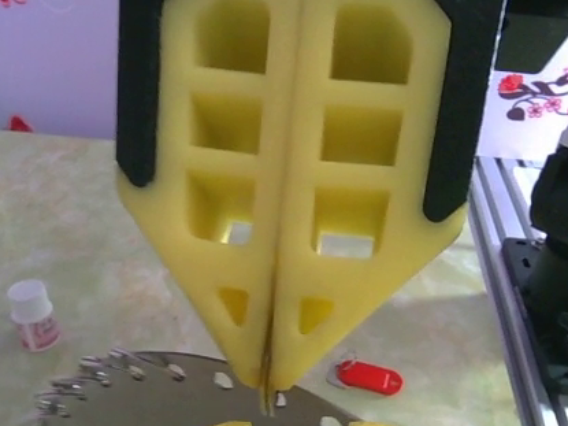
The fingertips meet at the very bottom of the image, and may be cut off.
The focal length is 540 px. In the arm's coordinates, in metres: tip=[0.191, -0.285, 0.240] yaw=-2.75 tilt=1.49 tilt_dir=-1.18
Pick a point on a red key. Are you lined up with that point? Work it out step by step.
Red key: pixel (355, 373)
Spot straight below the gripper: (299, 414)
Gap right in the image ≈ 0.044 m
Gap up in the image ≈ 0.219 m
Image right, in the arm's axes = (cos(yaw), sin(yaw)) = (cos(-2.75), sin(-2.75)) = (-0.924, -0.382)
Image up, in the arm's axes = (-sin(yaw), cos(yaw)) = (0.382, -0.924)
Move = gap right × image right + gap up × image up = 0.044 × (-0.924, -0.382) + 0.219 × (0.382, -0.924) = (0.043, -0.219) m
Target = tip + move = (0.191, -0.285) + (0.043, -0.219) = (0.234, -0.504) m
Length of the move = √(0.043² + (-0.219)²) = 0.223 m
Lined up (within 0.02 m)? 0.223 ≥ 0.02, so no
